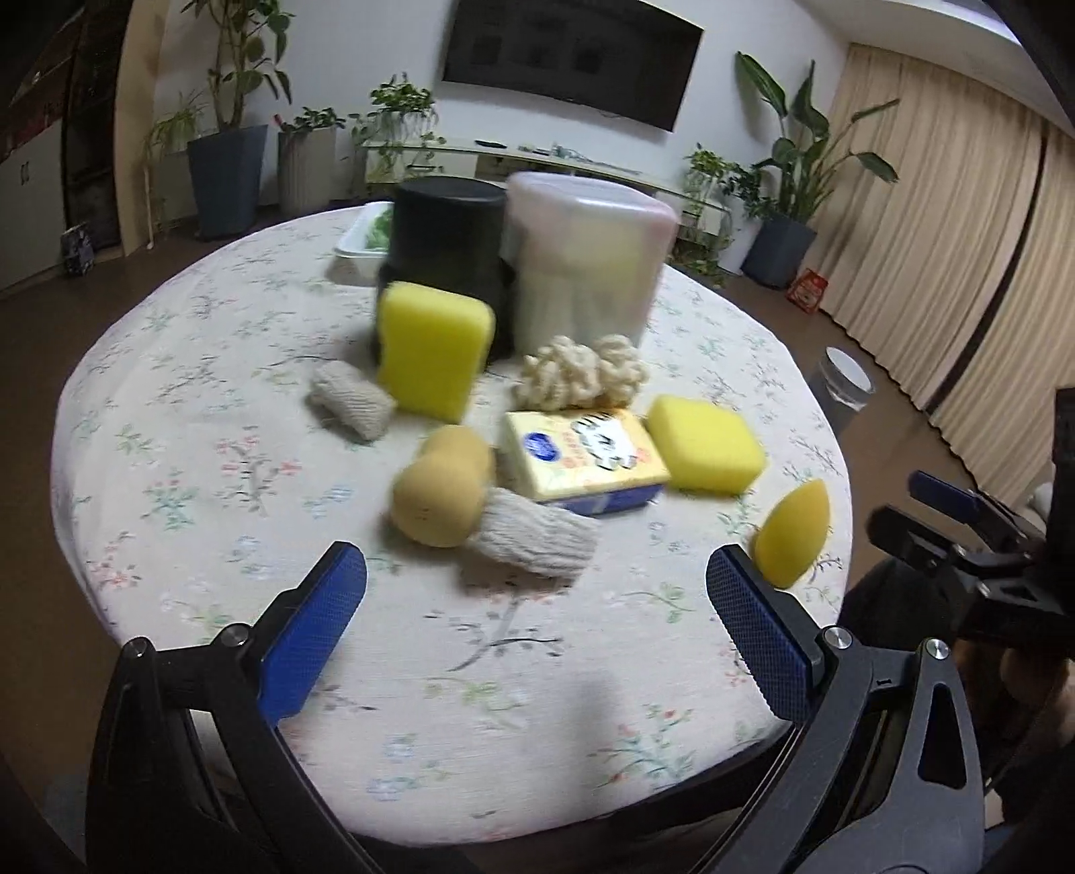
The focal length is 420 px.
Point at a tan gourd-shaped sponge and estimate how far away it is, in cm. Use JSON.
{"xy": [439, 495], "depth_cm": 15.3}
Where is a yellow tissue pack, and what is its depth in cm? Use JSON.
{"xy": [585, 462], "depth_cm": 19.2}
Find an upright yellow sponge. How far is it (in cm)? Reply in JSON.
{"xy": [431, 346], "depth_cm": 19.7}
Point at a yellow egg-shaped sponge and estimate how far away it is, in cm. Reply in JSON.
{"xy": [792, 533], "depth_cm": 18.2}
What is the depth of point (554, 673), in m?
0.140
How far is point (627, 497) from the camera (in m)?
0.200
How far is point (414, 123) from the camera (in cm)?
144.4
